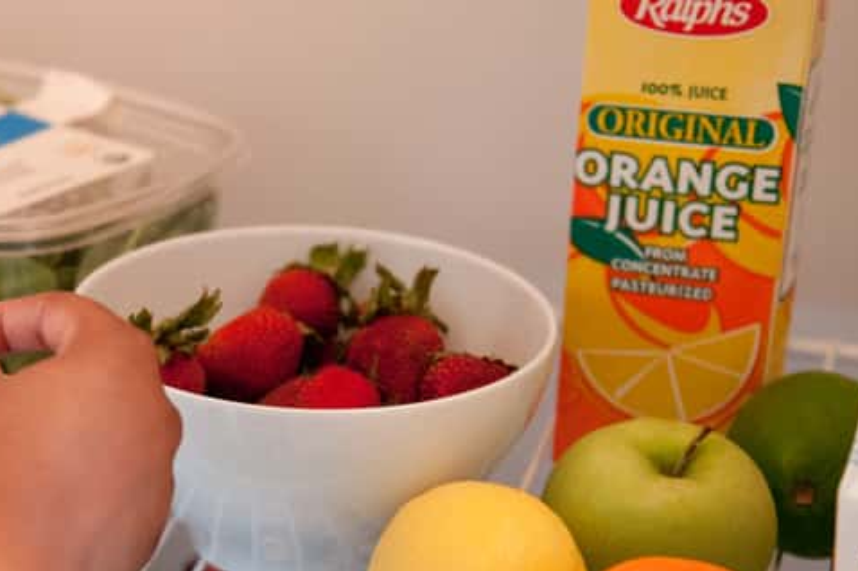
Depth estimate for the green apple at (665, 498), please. 89.9 cm
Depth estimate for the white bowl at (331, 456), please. 91.4 cm
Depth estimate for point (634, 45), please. 93.9 cm
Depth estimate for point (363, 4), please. 111.8 cm
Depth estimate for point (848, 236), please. 108.9 cm
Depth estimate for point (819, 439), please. 94.8 cm
